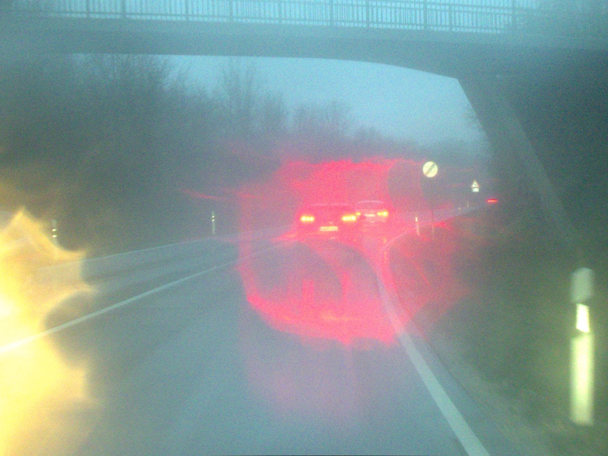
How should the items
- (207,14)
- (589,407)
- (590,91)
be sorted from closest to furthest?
(589,407)
(207,14)
(590,91)

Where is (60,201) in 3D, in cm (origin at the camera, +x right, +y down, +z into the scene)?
(-639, -69, 3419)

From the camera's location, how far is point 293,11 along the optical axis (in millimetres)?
29805

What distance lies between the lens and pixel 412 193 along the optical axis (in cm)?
4753

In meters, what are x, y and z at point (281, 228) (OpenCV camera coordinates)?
(-0.60, 0.02, 34.19)

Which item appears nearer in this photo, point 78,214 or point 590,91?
point 78,214

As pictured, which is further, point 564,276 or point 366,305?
point 366,305

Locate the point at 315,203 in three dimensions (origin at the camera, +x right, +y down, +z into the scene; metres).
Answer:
(0.31, -0.64, 34.20)

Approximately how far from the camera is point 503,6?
3204 cm

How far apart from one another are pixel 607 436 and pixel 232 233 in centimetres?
5050

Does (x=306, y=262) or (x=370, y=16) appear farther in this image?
(x=306, y=262)

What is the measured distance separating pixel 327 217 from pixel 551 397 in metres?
23.8

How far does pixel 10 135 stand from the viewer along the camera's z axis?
2078 inches

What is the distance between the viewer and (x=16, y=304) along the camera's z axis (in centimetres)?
1664

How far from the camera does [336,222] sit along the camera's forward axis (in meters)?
34.1

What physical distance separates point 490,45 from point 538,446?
79.6 ft

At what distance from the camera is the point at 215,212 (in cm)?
5885

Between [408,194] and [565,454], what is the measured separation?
130ft

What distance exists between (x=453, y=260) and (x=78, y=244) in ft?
57.4

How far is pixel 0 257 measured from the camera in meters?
16.3

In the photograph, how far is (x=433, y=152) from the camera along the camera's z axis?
155 feet

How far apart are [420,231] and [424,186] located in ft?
5.37

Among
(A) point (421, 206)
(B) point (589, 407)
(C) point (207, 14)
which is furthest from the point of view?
(A) point (421, 206)
